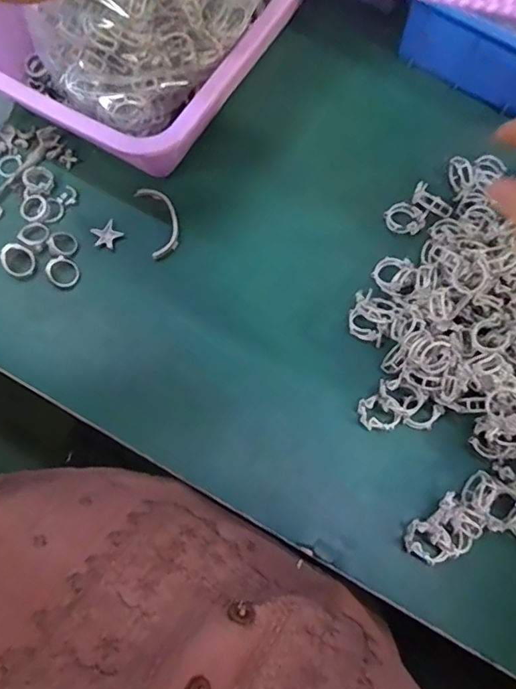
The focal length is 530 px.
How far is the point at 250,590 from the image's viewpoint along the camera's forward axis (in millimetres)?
266

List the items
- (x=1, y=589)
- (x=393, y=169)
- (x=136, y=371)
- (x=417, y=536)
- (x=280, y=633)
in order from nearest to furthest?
(x=1, y=589) < (x=280, y=633) < (x=417, y=536) < (x=136, y=371) < (x=393, y=169)

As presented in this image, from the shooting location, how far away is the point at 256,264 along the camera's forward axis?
43.9cm

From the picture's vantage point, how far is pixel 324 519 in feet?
1.22

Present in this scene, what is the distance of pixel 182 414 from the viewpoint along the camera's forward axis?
41.1 cm

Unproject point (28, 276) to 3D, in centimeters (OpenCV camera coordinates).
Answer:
(-18.4, -5.5, 42.2)

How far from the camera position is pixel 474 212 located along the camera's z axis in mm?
414

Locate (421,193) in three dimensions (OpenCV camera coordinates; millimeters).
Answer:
(133, -123, 434)

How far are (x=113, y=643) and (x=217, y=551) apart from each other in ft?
0.26

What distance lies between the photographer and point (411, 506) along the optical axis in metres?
0.37

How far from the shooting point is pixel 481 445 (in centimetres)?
37.2

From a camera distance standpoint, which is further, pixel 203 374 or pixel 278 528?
pixel 203 374

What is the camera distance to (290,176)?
466 mm

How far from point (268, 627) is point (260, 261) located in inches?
11.00

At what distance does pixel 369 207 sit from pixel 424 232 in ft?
0.17

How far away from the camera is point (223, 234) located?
446mm

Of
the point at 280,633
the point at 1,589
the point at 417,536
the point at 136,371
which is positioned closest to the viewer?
the point at 1,589

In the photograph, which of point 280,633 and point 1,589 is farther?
point 280,633

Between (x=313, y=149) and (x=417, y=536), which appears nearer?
(x=417, y=536)

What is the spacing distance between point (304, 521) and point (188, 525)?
0.12 m

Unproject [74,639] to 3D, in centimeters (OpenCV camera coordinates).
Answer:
(-7.1, 11.3, 20.4)

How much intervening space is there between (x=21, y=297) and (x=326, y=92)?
330 mm

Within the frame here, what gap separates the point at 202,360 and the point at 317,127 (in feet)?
0.79
